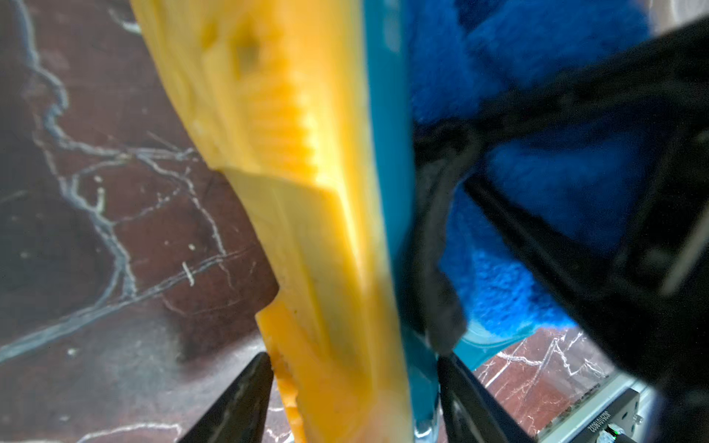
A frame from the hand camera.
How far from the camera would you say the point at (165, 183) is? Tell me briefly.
Maybe 3.5 inches.
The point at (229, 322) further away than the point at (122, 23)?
yes
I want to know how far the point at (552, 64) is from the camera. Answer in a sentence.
Its depth is about 2.3 inches.
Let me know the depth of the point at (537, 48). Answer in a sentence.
The depth is 2.4 inches.
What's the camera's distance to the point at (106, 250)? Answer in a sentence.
It's roughly 3.4 inches from the lens.
